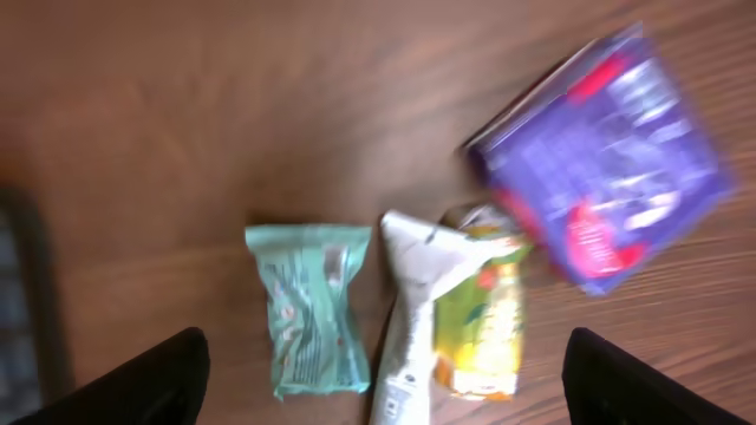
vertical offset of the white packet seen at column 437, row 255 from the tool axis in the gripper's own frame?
Down 6.1 cm
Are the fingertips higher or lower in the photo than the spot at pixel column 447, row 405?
Higher
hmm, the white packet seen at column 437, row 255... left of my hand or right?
Right
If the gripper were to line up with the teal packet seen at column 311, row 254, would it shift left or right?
Left
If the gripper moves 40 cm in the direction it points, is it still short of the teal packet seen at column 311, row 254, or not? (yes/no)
No
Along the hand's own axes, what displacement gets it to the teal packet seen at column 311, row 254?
Left 4.7 cm; down 6.9 cm; forward 15.5 cm
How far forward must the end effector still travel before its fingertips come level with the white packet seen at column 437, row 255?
14.0 cm
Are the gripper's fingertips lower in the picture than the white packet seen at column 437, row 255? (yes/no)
Yes
